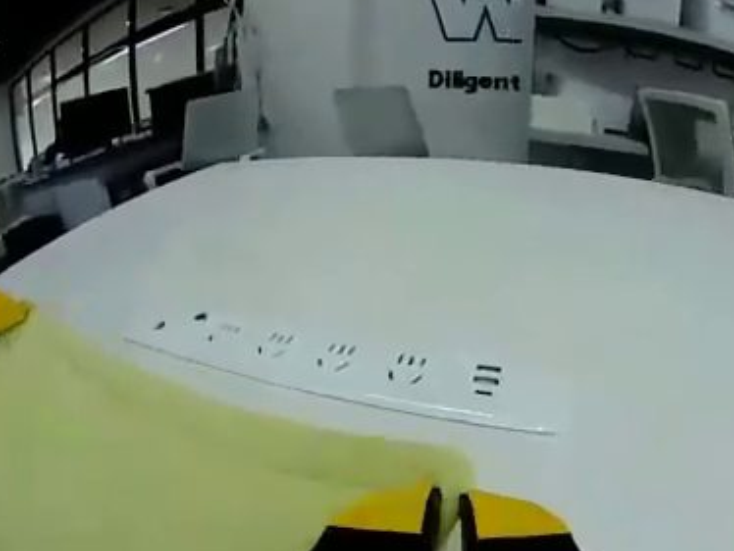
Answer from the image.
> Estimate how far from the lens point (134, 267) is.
Roughly 39 cm
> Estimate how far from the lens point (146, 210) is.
Roughly 61 cm
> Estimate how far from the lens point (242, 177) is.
Roughly 74 cm
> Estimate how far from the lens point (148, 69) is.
Roughly 333 cm
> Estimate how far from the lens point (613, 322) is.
Roughly 23 cm
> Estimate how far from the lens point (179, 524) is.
Roughly 13 cm
